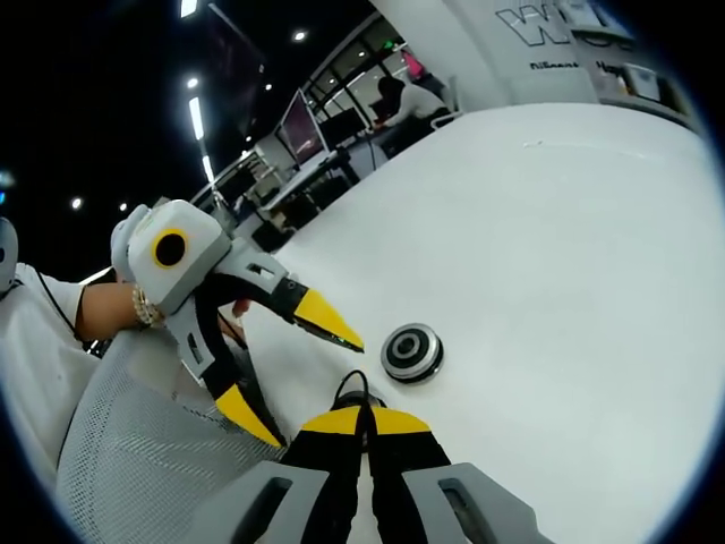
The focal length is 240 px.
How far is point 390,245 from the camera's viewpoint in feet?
0.994

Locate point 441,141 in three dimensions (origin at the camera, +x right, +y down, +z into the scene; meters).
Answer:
(0.223, -0.437, 0.589)

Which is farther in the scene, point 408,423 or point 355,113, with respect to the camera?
point 355,113

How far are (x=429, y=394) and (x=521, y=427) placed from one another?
65 millimetres

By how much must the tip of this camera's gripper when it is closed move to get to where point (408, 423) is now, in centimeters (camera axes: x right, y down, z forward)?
(1.3, -0.9, -4.3)

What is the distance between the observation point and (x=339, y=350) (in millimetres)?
217

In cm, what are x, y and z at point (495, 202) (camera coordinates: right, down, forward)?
(15.8, -10.5, 24.8)

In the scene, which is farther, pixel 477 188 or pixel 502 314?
pixel 477 188

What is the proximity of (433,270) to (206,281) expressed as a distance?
201 mm

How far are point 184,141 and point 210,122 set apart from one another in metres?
0.507

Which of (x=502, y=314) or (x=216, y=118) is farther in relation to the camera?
(x=216, y=118)

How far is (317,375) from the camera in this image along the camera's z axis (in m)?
0.208

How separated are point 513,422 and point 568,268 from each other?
0.126 m

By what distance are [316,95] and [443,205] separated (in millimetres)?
4518

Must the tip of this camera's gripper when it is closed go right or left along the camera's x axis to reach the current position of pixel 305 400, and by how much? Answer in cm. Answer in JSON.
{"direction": "left", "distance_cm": 5.8}

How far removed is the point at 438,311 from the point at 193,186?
18.470 feet

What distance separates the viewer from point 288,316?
0.142 metres

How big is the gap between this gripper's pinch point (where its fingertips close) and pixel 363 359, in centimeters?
6.9

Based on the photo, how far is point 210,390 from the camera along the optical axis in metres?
0.120

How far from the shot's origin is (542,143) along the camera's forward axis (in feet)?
0.969

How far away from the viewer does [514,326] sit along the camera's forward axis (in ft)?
0.462

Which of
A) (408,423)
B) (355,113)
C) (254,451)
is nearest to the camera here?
(408,423)

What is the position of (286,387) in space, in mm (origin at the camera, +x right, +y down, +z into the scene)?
(-80, 99, 218)

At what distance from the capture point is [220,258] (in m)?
0.156

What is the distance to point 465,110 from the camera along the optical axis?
1.477 meters

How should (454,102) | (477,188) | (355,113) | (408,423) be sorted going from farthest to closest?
(355,113) > (454,102) > (477,188) > (408,423)

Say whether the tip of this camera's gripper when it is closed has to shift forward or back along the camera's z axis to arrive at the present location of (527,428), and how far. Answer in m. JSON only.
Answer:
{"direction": "back", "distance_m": 0.033}
